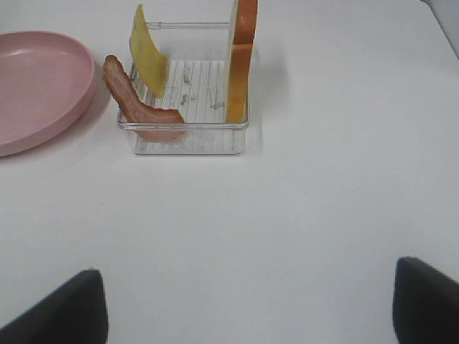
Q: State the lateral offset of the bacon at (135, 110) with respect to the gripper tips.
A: Around 4.1 in left.
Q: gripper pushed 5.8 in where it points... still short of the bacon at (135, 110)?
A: yes
